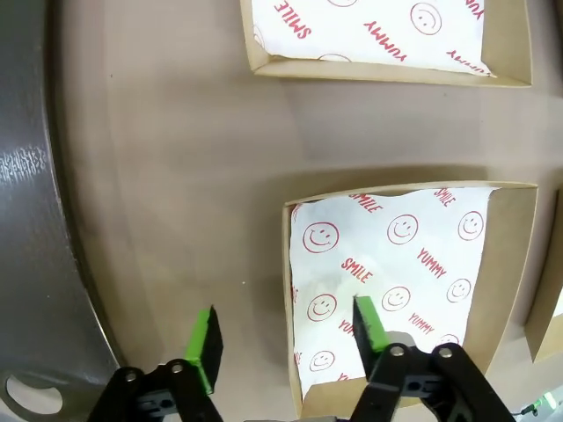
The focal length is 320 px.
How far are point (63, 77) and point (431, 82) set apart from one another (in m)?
0.18

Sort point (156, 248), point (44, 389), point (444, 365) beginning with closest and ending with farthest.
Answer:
point (444, 365), point (156, 248), point (44, 389)

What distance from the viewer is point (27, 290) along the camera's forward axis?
0.17m

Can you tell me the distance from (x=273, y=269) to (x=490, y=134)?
14.2 centimetres

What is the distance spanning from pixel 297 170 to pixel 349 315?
3.55 inches

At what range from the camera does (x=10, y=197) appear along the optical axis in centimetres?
14.5

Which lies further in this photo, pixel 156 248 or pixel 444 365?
pixel 156 248

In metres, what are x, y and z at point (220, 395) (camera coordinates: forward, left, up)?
(0.199, 0.043, -0.128)

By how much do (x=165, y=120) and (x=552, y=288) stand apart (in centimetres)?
26.4

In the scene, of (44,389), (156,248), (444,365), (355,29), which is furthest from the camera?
(44,389)

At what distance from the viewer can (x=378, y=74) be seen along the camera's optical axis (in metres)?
0.12

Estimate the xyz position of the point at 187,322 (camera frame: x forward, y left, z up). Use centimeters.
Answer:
(17.7, 5.5, -6.4)

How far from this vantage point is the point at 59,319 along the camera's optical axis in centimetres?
17.4

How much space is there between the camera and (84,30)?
0.402ft

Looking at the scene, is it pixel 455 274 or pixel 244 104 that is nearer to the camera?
pixel 244 104

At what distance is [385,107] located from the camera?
142 millimetres

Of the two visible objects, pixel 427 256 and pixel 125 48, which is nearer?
pixel 125 48

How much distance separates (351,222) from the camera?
15.0 centimetres

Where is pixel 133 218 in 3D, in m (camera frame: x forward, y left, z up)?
(0.156, 0.078, -0.002)

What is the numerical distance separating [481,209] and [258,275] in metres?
0.13

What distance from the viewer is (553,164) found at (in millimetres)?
151

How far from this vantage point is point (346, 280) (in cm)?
16.8

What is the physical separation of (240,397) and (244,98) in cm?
19.4
